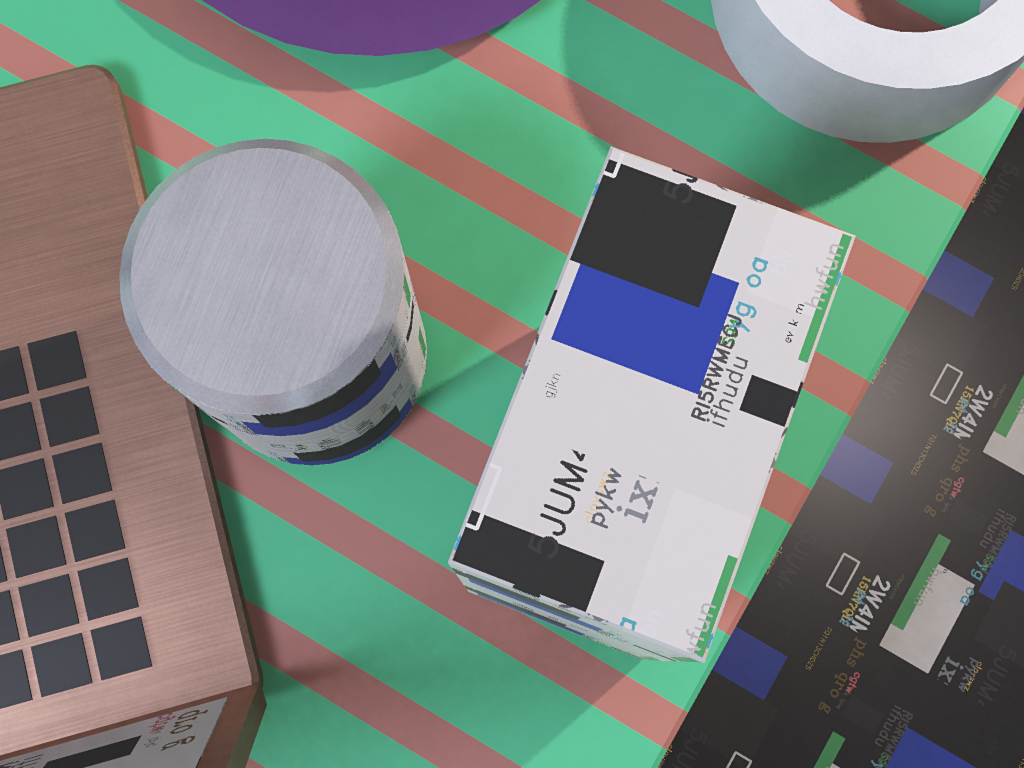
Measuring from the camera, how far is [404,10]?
490mm

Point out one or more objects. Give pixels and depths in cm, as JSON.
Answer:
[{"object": "box", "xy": [651, 411], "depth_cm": 32.2}]

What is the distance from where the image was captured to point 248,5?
1.601ft

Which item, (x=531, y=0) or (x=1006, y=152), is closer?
(x=531, y=0)

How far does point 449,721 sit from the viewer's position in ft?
1.50

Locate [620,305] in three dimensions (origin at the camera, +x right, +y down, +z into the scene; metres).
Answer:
(0.025, -0.018, 0.327)

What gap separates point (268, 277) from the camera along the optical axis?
1.219 ft

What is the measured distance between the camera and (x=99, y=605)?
1.483ft

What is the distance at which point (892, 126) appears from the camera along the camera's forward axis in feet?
1.57

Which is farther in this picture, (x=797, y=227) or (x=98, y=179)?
(x=98, y=179)

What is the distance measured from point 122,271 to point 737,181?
8.51 inches

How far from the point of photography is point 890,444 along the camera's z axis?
1.15 meters

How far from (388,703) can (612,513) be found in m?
0.17

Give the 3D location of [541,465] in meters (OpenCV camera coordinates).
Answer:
(0.007, 0.018, 0.320)

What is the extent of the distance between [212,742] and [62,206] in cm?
18.9

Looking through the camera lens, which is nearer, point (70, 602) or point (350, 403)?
point (350, 403)

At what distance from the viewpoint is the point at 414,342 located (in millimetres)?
425

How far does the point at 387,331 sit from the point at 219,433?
125 mm
